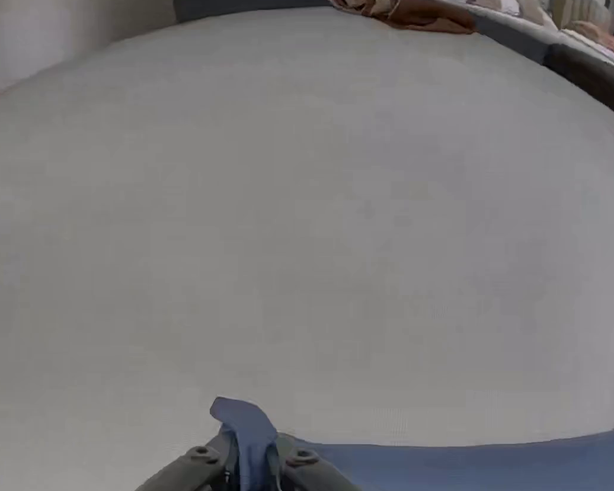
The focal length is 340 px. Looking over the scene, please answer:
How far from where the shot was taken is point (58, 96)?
0.429m

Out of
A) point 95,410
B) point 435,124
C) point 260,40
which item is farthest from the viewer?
point 260,40

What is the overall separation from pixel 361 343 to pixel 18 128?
0.545 meters

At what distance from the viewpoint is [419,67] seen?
1.424 feet

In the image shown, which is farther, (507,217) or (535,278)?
(507,217)

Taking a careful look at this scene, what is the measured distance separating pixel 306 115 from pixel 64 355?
0.273m

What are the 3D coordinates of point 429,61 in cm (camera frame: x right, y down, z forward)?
(19.7, -29.1, 46.6)

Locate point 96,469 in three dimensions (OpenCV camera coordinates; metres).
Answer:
(-0.087, 0.094, 0.101)

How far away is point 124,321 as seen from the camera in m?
0.152

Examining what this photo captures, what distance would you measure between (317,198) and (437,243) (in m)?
0.080

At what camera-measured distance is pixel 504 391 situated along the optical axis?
13.3cm

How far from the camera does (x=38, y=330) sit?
14.5 cm

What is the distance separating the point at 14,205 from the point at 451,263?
0.349 metres

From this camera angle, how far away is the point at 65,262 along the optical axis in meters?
0.180

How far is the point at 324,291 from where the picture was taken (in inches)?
6.63

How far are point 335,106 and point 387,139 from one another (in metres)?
0.073

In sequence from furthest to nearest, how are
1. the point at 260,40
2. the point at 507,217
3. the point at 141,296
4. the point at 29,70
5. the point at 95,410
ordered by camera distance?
the point at 29,70 > the point at 260,40 > the point at 507,217 > the point at 141,296 > the point at 95,410

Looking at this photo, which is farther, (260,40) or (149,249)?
(260,40)

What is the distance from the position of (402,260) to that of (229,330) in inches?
3.96

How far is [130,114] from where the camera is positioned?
1.071 feet

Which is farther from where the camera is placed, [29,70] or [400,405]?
[29,70]

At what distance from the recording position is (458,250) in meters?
0.191

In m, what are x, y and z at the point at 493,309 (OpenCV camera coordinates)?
(0.102, 0.031, 0.164)
